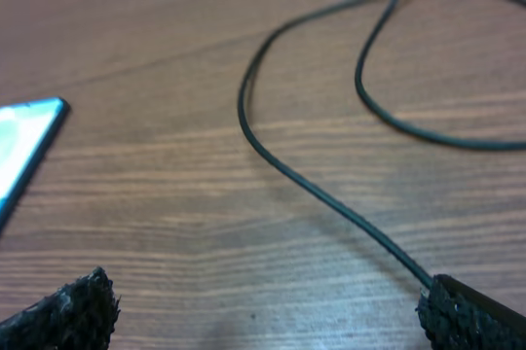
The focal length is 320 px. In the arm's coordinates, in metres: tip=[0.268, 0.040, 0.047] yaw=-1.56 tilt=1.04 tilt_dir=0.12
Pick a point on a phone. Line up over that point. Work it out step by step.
Phone: at (10, 144)
Spot straight below the gripper: (300, 323)
Error right in the picture ≈ -0.231 m
Error up in the picture ≈ 0.134 m
Picture right, in the arm's axes = (cos(yaw), sin(yaw)) = (cos(-1.56), sin(-1.56)) = (0.011, -1.000)
Picture up, in the arm's axes = (-sin(yaw), cos(yaw)) = (1.000, 0.011)
Move = error right · picture right + error up · picture up = -0.231 · (0.011, -1.000) + 0.134 · (1.000, 0.011) = (0.131, 0.232) m
New position = tip + move = (0.268, 0.040) + (0.131, 0.232) = (0.399, 0.272) m
Distance to move = √(0.131² + 0.232²) = 0.266 m
Lined up before the move (within 0.02 m)? 0.266 ≥ 0.02, so no
